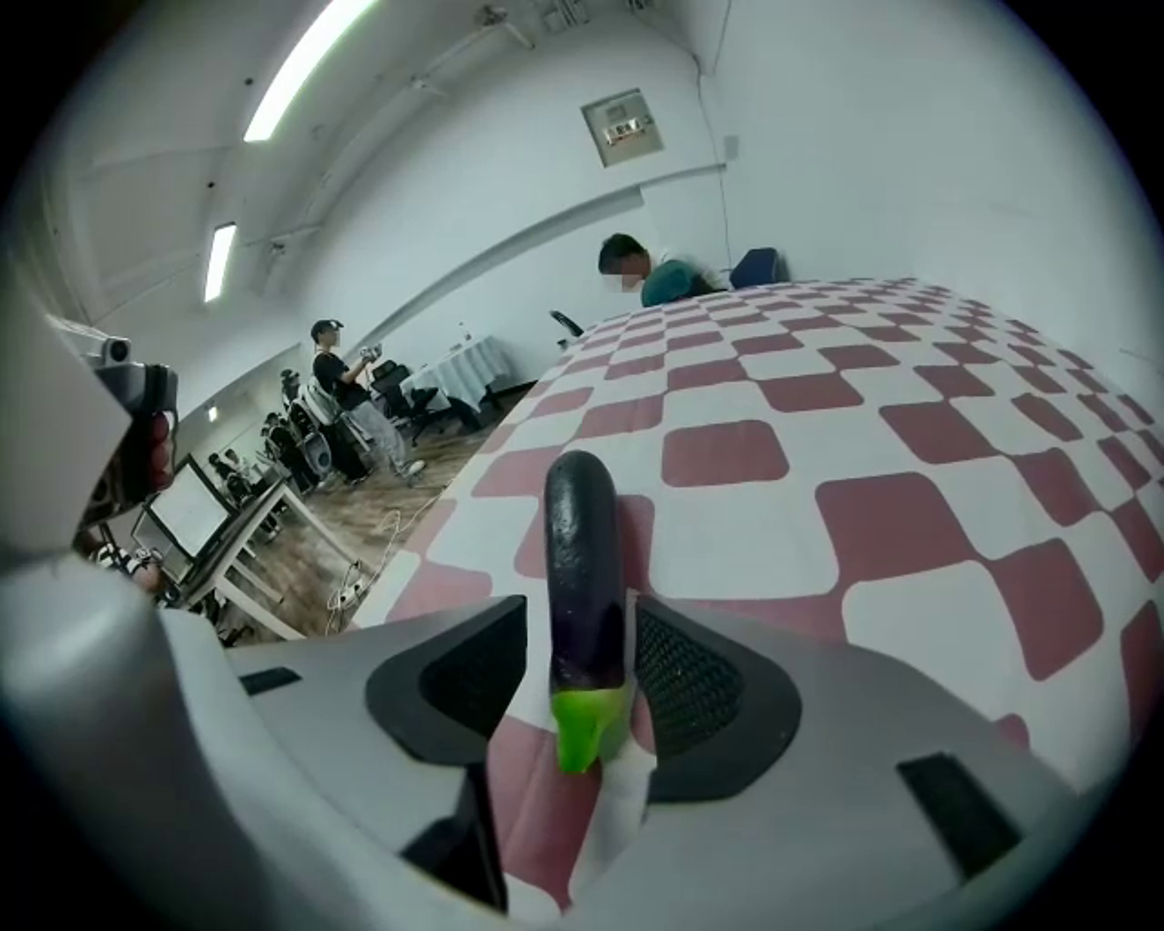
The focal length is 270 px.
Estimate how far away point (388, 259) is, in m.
2.201
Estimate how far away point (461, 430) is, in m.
2.845
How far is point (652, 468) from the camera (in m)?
0.196
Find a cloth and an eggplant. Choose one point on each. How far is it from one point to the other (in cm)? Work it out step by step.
Cloth: at (462, 377), depth ≈ 214.5 cm
Eggplant: at (584, 553), depth ≈ 10.6 cm
Gap across the image ≈ 125.7 cm
Depth gap = 214.5 − 10.6 = 203.9 cm
Total distance = √(gap across the image² + depth gap²) = √(125.7² + 203.9²) = 239.5 cm
